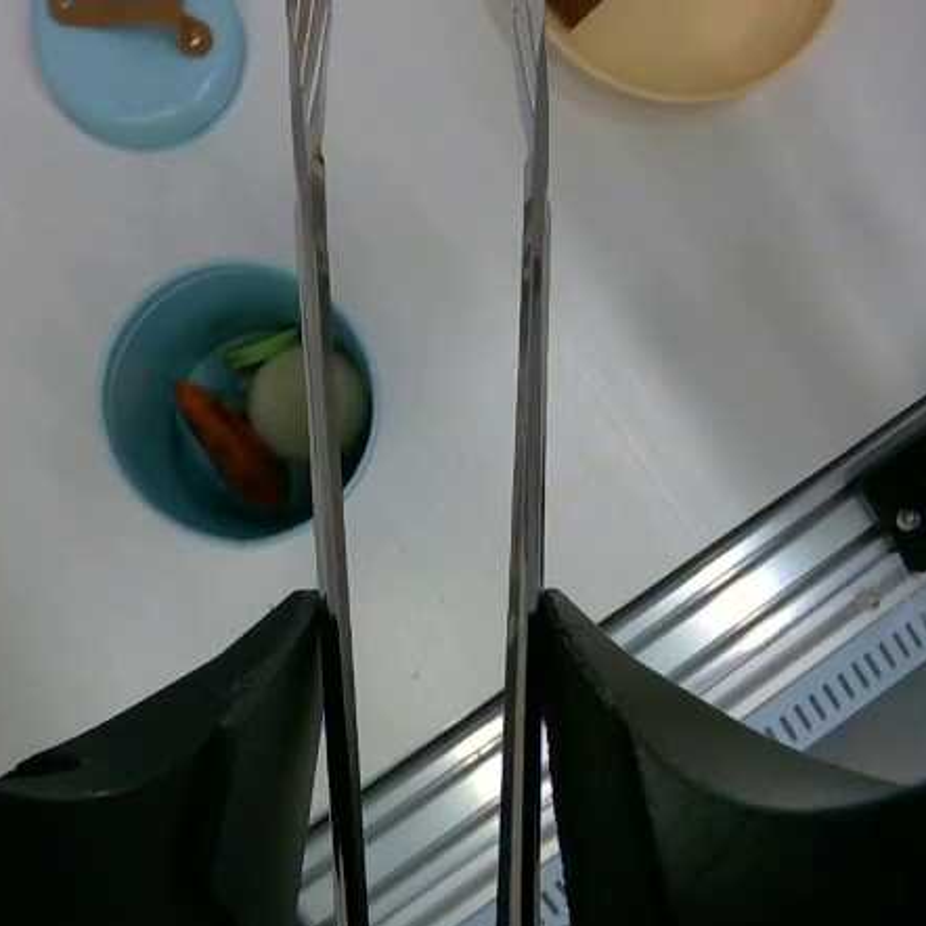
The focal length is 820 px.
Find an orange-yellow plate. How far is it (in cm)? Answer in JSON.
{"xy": [665, 51], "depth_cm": 46.5}
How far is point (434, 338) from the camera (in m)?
0.46
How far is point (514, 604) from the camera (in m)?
0.46
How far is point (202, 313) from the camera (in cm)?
35.6
